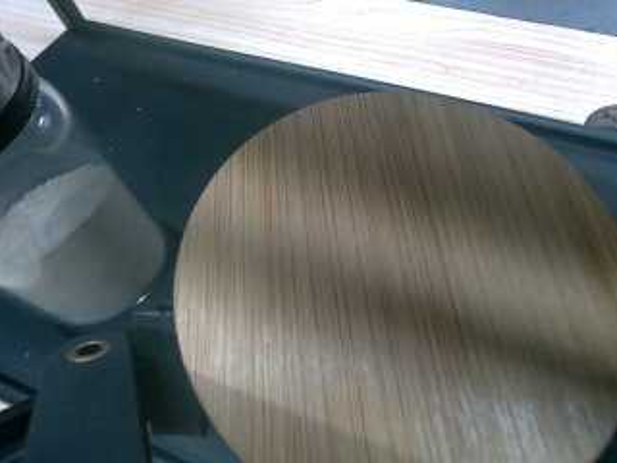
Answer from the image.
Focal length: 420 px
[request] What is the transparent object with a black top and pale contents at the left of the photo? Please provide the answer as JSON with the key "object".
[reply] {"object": "jar"}
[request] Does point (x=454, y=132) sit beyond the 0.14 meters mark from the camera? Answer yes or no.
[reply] No
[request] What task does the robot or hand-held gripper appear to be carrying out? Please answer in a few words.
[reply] Handling items on a dark tray or rack
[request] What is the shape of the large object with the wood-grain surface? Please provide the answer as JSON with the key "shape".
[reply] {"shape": "round"}
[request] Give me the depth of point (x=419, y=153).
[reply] Approx. 0.077 meters
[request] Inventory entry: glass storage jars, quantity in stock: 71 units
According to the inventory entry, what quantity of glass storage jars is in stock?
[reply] The quantity of glass storage jars in stock is 71 units.
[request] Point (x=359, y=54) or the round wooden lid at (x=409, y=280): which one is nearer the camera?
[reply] The round wooden lid at (x=409, y=280)
